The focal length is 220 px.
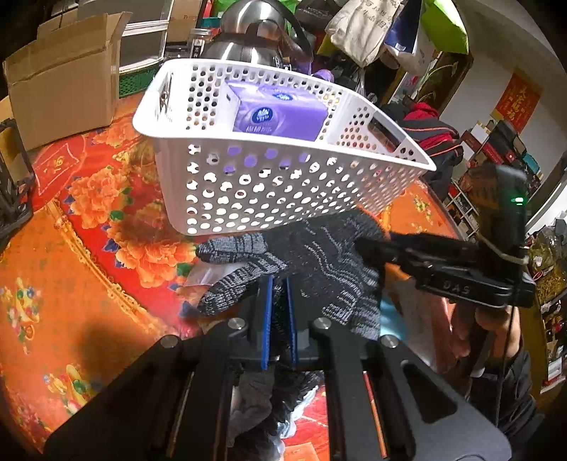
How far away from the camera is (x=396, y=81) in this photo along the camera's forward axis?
5.076 ft

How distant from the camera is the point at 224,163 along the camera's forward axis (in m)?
0.12

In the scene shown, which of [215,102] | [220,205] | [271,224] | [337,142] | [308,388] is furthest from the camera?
[337,142]

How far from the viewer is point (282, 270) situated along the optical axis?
151 mm

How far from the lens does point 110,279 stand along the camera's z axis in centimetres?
14.9

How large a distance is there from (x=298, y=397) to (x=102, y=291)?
17.9 cm

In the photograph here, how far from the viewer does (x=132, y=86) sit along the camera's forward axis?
1.055 ft

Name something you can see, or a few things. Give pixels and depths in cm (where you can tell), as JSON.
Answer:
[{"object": "cardboard box", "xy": [64, 75]}, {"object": "orange-red flowered cloth", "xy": [89, 227]}, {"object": "purple tissue pack", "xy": [280, 114], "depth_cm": 20.9}, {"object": "dark grey knitted glove", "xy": [319, 259], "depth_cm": 16.1}, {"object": "white perforated basket", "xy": [269, 192], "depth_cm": 16.0}, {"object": "steel kettle", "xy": [255, 35]}]

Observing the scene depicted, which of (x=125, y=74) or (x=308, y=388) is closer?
(x=308, y=388)

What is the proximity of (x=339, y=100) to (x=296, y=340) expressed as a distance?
36.1 cm

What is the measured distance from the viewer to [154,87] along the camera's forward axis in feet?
0.41

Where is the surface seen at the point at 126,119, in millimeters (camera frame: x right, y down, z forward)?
(-266, -184, 281)

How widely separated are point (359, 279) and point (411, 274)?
1.64 inches

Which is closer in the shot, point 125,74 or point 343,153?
point 343,153

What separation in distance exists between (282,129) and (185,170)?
0.14m

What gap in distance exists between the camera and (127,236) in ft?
0.58

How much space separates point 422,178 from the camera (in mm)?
502

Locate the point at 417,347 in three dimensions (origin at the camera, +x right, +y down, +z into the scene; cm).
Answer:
(14.1, 12.4, 16.0)
